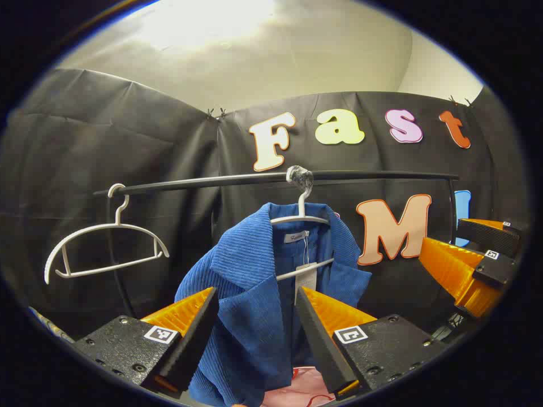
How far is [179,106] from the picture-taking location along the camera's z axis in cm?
72.3

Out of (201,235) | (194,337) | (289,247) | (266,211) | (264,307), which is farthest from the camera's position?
(201,235)

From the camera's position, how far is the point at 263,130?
0.864 m

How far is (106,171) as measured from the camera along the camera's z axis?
1.288 ft

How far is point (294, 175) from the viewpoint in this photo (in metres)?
0.269

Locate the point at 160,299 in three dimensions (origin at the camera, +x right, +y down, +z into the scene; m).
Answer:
(-0.419, 0.421, 0.509)

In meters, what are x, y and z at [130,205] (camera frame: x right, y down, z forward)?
(-0.472, 0.005, 0.475)

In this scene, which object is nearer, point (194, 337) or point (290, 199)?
point (194, 337)

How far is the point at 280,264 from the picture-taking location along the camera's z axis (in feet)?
0.831

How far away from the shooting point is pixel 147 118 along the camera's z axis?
1.798 ft

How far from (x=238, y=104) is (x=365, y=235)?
1.168 meters

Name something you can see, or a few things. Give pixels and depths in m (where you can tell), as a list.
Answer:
- empty white hanger (103, 249)
- blue shirt (253, 305): 0.148 m
- black rail (248, 180): 0.269 m

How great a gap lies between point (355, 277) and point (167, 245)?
64.1cm

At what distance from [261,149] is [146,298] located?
0.895m

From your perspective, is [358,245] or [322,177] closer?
[322,177]

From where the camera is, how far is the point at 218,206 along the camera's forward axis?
3.011ft

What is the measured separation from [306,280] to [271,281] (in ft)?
0.459

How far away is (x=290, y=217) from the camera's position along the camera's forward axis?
245mm
